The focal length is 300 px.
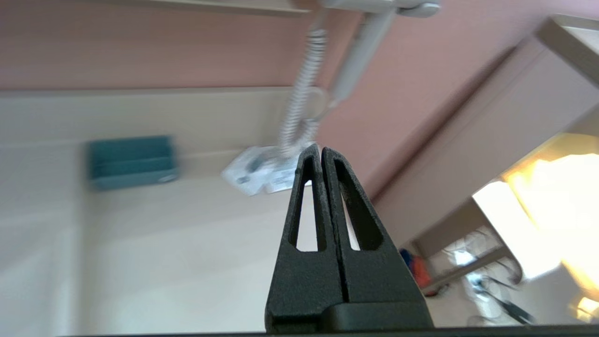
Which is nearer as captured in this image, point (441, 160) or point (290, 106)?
point (290, 106)

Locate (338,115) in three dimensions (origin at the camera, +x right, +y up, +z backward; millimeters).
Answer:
(70, 108, -574)

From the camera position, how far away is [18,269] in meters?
0.367

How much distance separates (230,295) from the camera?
39.9cm

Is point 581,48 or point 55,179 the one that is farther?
point 581,48

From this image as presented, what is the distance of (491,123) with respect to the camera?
718mm

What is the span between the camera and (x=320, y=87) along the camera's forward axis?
48.5 cm

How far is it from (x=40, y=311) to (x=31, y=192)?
0.142m

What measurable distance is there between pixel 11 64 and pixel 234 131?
0.904ft

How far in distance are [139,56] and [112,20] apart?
4.7 centimetres

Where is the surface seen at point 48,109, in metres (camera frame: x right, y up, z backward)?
(-0.314, 0.078, -0.364)

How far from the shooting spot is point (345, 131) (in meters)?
0.630

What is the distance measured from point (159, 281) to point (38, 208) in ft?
0.548

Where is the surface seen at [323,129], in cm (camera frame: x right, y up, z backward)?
(4.2, 8.3, -59.0)

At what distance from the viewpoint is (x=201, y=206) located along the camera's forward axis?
0.462 meters

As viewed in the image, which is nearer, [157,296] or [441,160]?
[157,296]

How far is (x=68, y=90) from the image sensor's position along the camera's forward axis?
1.201 ft

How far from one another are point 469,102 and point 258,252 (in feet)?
1.962

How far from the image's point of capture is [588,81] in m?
0.557

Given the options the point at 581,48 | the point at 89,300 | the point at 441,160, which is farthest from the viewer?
the point at 441,160

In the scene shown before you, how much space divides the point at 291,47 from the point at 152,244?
1.106ft

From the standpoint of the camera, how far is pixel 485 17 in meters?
0.503

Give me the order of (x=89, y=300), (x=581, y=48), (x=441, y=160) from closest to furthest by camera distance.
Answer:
(x=89, y=300) → (x=581, y=48) → (x=441, y=160)
